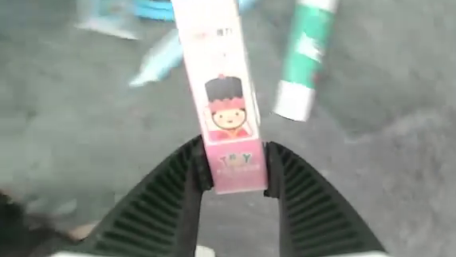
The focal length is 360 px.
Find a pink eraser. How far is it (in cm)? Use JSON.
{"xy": [206, 12], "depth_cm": 10.4}
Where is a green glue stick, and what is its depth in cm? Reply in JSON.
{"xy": [316, 4], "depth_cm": 22.4}
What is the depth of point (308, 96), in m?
0.23
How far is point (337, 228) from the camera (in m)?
0.09
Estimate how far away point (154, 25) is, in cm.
22.7
